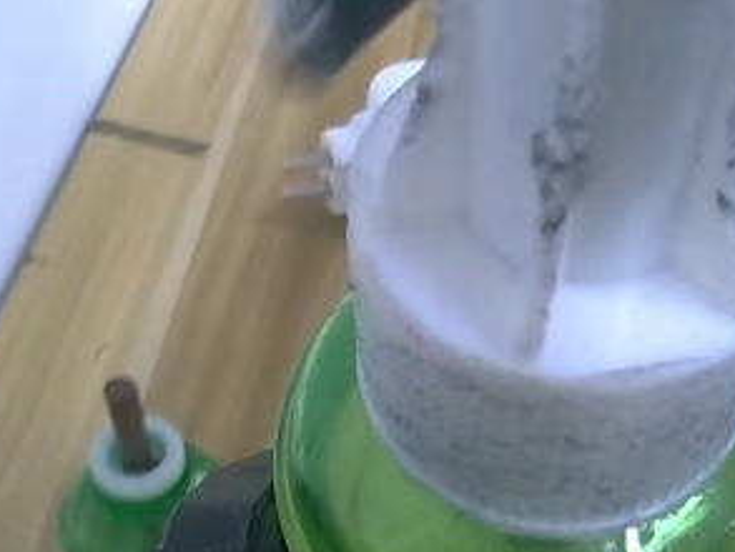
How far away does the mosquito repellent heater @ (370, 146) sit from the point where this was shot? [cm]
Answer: approximately 5.9 cm
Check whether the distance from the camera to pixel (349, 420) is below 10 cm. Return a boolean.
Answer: true
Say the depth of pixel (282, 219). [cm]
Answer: approximately 35.4 cm
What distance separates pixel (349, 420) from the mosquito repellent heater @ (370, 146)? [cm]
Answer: approximately 2.0 cm
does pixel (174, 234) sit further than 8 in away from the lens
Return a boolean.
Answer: true
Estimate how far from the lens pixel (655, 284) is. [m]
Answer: approximately 0.055 m
